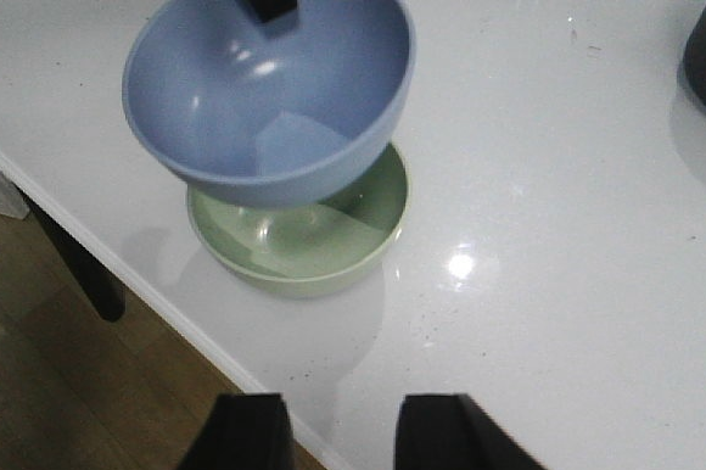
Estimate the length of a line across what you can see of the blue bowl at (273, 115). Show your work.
Physical size ≈ 12.4 cm
Edge pixels: (123, 103), (403, 103)
Apparent size = 403 - 123 = 280 px
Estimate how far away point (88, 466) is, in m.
1.14
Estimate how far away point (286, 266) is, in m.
0.39
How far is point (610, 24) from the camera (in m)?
0.51
